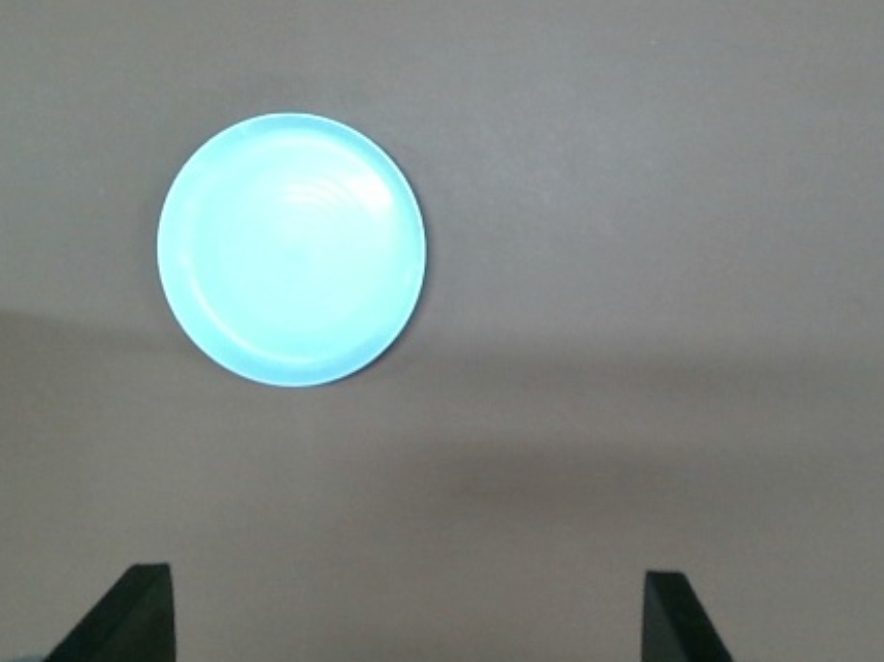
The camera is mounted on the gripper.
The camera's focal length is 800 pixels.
Does the pale blue plate measure less than 8 cm from side to side?
A) Yes B) No

B

depth from camera for the pale blue plate
A) 102.0 cm B) 55.7 cm

B

